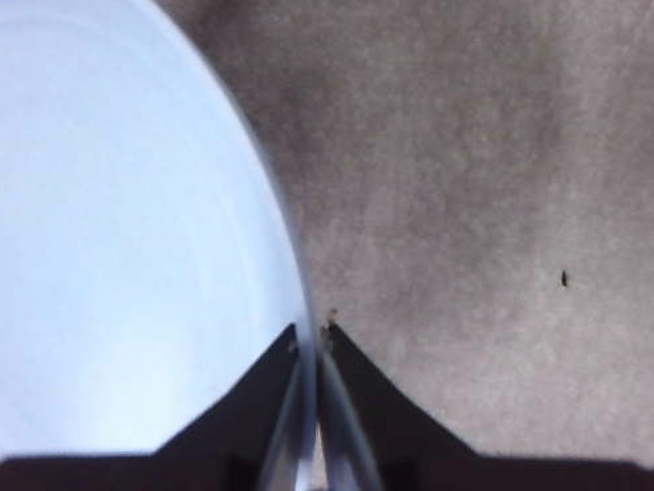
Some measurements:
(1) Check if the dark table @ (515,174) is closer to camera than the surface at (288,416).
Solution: Nope.
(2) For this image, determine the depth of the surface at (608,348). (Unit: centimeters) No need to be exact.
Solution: 22
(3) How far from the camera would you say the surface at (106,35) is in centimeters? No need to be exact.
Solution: 15
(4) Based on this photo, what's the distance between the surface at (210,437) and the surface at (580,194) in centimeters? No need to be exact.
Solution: 18
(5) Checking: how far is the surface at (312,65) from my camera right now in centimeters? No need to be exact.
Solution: 26
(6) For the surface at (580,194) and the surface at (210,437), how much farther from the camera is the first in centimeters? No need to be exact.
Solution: 14
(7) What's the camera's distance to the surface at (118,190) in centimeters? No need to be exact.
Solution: 17
